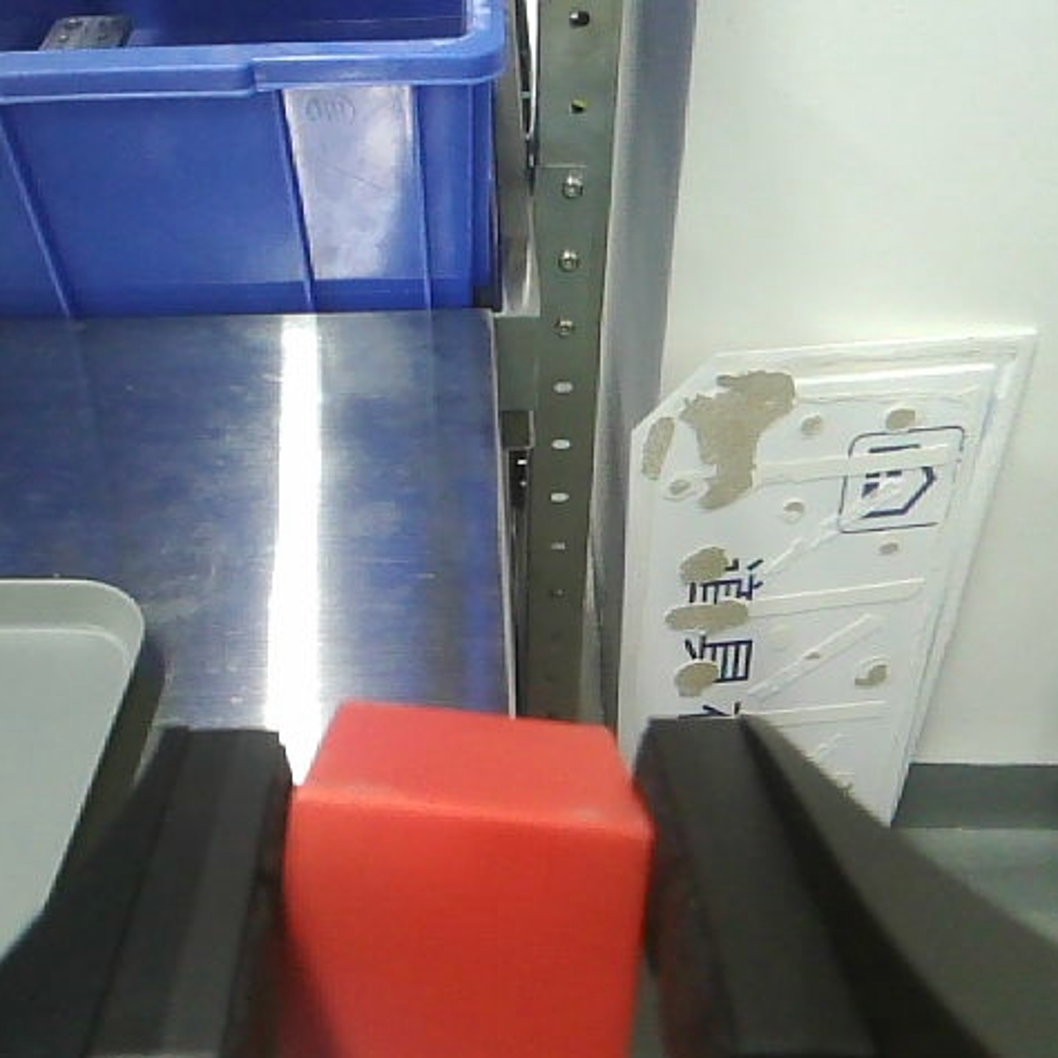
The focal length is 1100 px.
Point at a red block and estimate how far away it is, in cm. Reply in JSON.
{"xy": [458, 896], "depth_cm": 9.8}
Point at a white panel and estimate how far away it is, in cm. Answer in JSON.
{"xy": [820, 561], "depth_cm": 97.9}
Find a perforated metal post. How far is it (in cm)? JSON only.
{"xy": [563, 335], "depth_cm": 77.3}
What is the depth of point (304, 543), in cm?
45.5
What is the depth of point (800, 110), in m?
0.78
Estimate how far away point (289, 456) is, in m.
0.50
